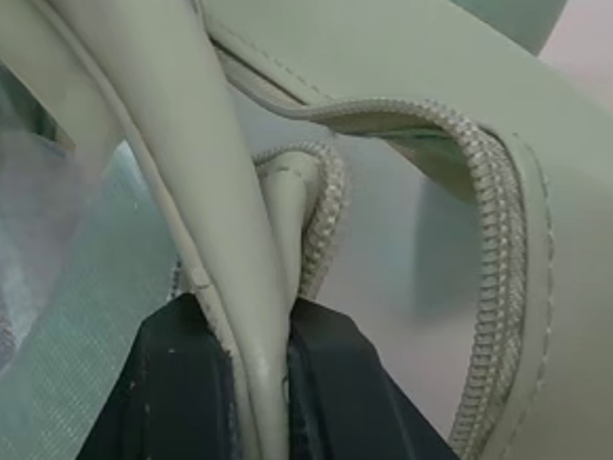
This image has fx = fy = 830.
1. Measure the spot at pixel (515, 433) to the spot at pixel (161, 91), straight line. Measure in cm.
around 5.6 centimeters
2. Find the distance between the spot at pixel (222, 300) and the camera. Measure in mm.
around 81 millimeters
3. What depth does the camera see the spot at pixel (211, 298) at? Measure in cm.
around 8.1 centimeters
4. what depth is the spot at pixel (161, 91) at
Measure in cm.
around 9.5 centimeters
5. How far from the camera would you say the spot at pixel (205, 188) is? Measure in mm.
around 88 millimeters
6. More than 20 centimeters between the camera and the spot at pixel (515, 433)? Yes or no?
no
